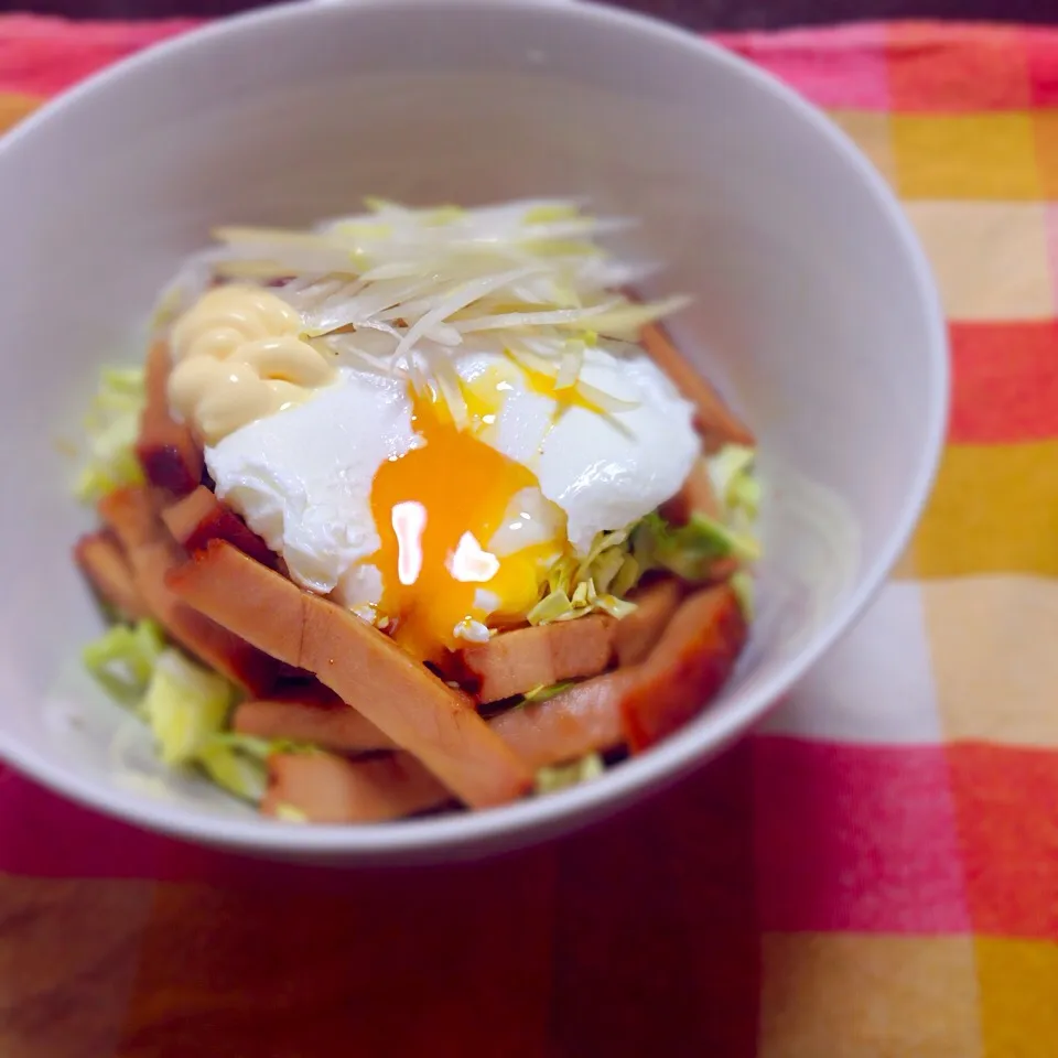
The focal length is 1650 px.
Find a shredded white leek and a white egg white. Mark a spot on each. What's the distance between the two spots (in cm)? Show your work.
Shredded white leek: at (445, 287), depth ~ 29.2 cm
White egg white: at (529, 428), depth ~ 28.0 cm
Difference across the image ~ 3.0 cm
Depth difference = 29.2 - 28.0 = 1.2 cm
Straight-line distance = sqrt(difference across the image**2 + depth difference**2) = sqrt(3.0**2 + 1.2**2) = 3.2 cm
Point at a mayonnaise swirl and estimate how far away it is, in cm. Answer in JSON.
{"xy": [239, 360], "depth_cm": 28.0}
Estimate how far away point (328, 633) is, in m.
0.265
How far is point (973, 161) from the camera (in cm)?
37.0
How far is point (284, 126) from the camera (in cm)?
31.7
